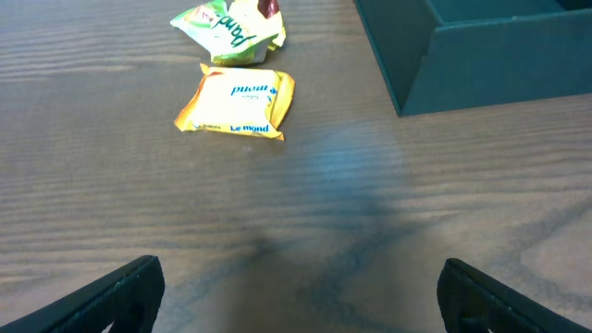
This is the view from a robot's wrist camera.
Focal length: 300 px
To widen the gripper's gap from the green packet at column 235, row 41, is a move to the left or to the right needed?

right

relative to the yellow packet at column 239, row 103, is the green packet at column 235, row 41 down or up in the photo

up

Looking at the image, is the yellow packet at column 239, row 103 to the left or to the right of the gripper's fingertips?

left

